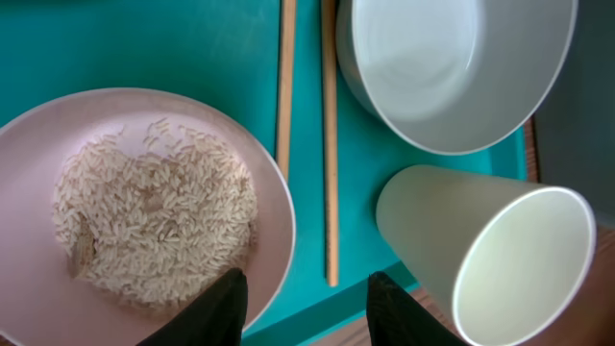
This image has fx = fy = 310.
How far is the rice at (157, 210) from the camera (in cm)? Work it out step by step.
Physical span ≈ 8.2 cm
Endpoints: (94, 252), (238, 157)
Span in the image = √((238 − 94)² + (252 − 157)²) = 173 px
Distance from the camera = focal length × physical span / span in the image = 310 × 8.2 / 173 = 14.7 cm
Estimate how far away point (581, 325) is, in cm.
31.6
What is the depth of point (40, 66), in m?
0.136
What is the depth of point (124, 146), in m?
0.142
